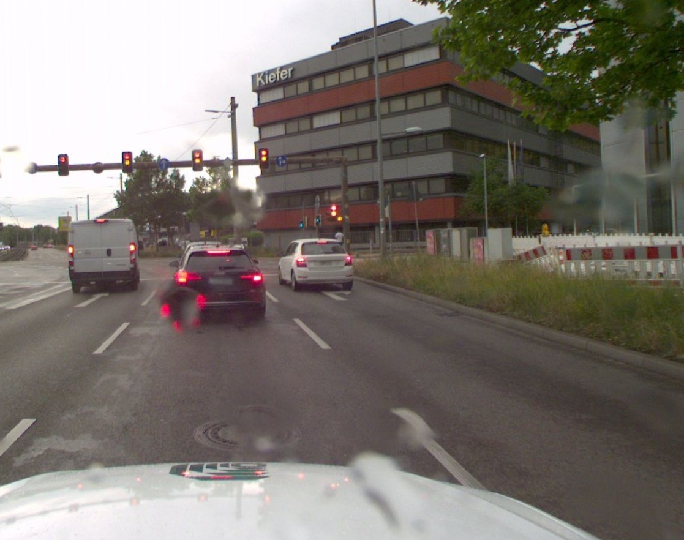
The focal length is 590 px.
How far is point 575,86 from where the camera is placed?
12.1m

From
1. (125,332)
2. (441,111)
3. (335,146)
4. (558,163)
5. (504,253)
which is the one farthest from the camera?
(558,163)

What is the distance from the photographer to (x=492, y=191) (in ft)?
167

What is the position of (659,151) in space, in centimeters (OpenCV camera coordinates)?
(1283, -502, 2840)

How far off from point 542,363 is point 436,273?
8640 mm

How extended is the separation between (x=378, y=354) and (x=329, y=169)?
55273 millimetres

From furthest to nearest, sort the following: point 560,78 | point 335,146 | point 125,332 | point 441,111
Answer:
1. point 335,146
2. point 441,111
3. point 560,78
4. point 125,332

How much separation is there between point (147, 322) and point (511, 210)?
44.4 m

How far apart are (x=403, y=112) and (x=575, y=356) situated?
51.6 m

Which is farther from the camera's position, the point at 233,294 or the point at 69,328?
the point at 233,294

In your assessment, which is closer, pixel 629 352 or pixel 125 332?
pixel 629 352

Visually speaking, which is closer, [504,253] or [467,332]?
[467,332]

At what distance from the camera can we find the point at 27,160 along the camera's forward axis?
25977 mm

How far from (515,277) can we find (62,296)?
38.1 ft

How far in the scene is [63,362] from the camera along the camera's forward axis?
22.3 feet

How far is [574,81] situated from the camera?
37.2 feet

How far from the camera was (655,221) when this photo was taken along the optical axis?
28644 millimetres

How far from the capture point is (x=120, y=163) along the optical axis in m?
27.3

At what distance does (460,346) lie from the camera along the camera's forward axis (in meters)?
8.53

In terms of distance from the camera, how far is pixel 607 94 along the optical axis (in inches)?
408

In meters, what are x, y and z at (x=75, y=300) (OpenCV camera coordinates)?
(-6.89, 0.81, 14.26)

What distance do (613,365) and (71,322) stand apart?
8.35 metres

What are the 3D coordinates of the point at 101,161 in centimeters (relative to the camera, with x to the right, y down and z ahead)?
(-1194, -527, 2740)
